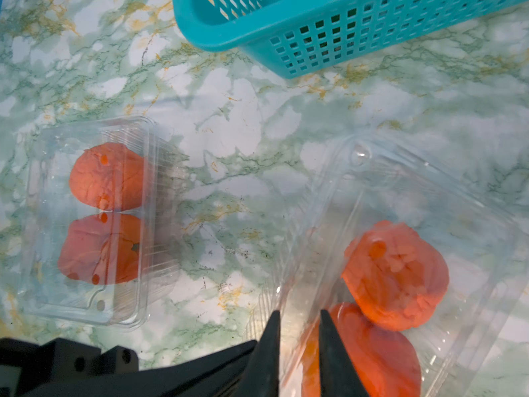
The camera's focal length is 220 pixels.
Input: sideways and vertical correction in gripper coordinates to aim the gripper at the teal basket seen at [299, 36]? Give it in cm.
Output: 0.3 centimetres right, then 11.1 centimetres up.
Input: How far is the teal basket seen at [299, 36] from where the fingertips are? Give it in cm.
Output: 17.1 centimetres.
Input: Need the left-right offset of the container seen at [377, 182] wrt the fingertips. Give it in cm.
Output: 7.6 centimetres right.
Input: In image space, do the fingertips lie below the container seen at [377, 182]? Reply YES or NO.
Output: YES.
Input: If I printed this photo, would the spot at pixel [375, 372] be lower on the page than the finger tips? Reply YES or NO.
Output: YES.
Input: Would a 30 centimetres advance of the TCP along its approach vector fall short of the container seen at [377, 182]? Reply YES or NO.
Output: NO.
